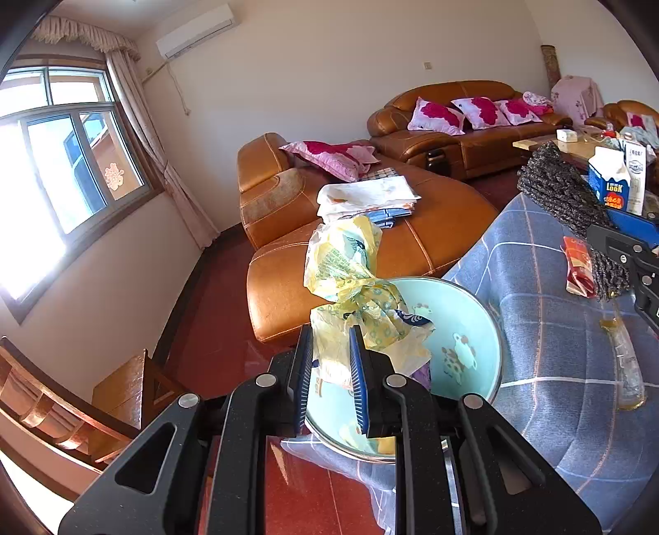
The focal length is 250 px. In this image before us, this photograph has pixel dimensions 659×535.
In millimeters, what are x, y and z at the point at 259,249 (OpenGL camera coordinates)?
(-326, 99, -1146)

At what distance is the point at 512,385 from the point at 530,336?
48 millimetres

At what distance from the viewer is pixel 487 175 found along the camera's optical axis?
5.904ft

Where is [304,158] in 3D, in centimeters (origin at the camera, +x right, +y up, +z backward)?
(-14.3, 63.7, -134.7)

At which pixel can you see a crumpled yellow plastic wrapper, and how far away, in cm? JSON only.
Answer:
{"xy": [350, 280], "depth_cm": 16.6}

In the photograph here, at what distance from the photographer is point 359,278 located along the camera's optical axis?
16.6 cm

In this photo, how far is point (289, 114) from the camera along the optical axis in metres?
2.158

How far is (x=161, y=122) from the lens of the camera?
73.66 inches

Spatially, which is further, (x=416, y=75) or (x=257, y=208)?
(x=416, y=75)

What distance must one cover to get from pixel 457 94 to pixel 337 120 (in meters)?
1.313

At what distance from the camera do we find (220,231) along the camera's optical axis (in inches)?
102.22

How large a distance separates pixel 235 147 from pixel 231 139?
101mm

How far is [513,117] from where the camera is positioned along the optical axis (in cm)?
167.0

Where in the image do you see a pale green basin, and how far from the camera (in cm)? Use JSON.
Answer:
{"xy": [466, 329], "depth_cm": 27.9}

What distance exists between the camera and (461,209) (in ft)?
2.703

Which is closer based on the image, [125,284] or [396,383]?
[396,383]

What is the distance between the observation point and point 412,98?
197.4 centimetres

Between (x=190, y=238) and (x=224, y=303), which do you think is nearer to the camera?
(x=224, y=303)

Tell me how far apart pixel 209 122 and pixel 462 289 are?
2684 mm
